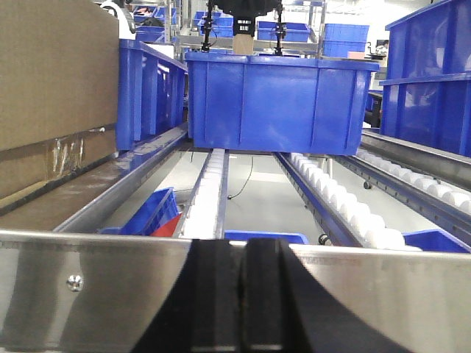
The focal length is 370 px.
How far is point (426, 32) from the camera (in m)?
0.827
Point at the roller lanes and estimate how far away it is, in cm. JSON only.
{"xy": [338, 202], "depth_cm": 39.5}
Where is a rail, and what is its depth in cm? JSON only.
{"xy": [96, 294], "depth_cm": 20.6}
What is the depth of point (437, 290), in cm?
21.2
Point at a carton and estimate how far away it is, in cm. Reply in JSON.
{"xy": [52, 87], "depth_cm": 34.0}
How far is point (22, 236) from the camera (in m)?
0.206
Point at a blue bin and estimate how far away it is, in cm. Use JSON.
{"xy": [277, 103], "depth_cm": 66.3}
